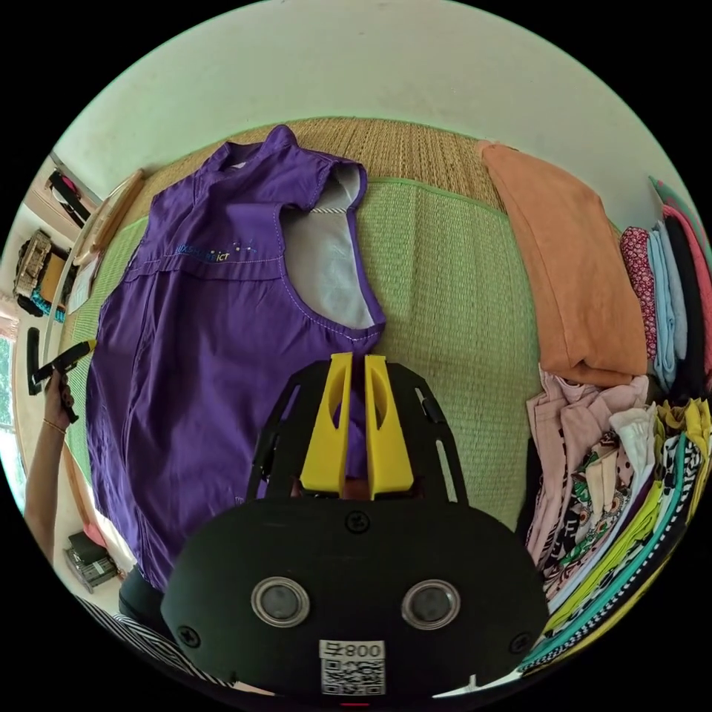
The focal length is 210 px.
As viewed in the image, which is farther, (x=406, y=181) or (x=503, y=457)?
(x=406, y=181)

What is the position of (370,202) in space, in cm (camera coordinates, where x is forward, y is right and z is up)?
(22.4, 1.5, 20.8)

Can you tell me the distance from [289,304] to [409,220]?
0.17 metres

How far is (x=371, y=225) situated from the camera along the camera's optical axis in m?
0.22

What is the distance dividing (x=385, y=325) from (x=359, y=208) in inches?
6.47

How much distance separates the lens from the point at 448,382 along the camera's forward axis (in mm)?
194

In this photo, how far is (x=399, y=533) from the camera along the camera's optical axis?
0.04 metres

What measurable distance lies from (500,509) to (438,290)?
263 millimetres

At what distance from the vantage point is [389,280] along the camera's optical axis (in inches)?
8.12

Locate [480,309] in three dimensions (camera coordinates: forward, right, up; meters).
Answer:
(0.201, 0.134, 0.057)

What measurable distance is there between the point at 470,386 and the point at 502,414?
0.05 meters

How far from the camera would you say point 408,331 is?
199 mm

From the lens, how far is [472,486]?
177 millimetres

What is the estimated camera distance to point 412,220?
0.21 m

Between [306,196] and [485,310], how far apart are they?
257 millimetres

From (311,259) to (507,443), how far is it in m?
0.29

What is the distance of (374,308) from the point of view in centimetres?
19.2

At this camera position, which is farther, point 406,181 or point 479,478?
point 406,181

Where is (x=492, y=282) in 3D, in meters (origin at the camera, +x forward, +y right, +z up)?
(0.206, 0.159, 0.094)

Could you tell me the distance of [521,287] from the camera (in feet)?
0.67
